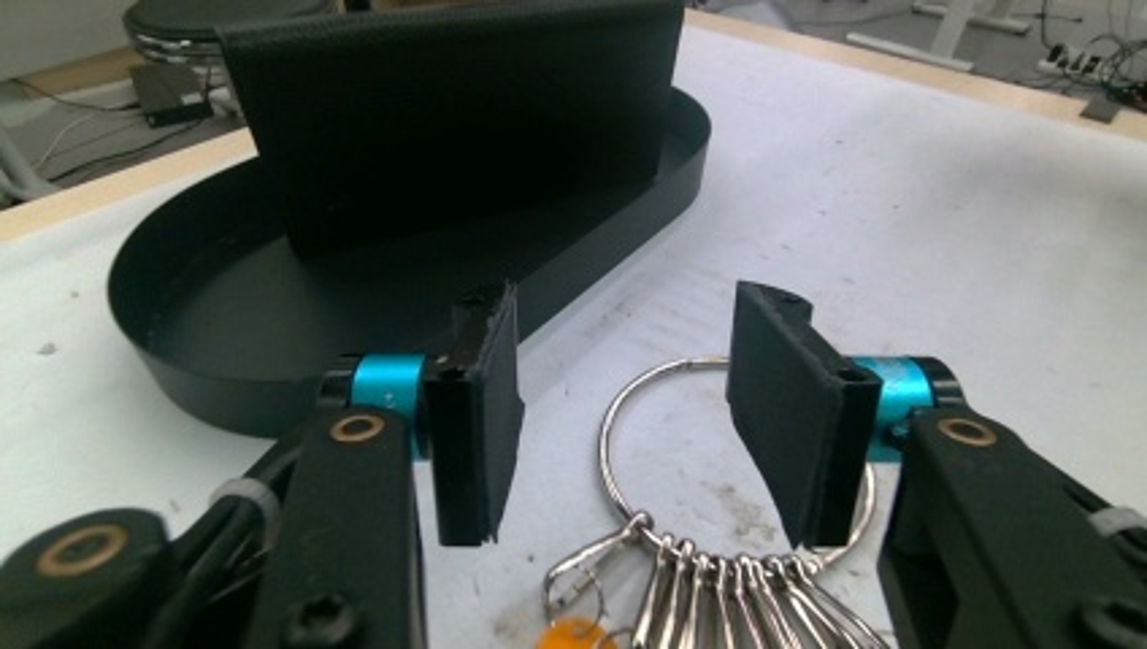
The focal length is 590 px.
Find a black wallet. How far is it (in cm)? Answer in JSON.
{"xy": [439, 114], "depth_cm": 24.5}
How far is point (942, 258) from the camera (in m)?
0.277
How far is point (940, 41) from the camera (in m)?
2.246
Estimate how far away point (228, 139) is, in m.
0.390
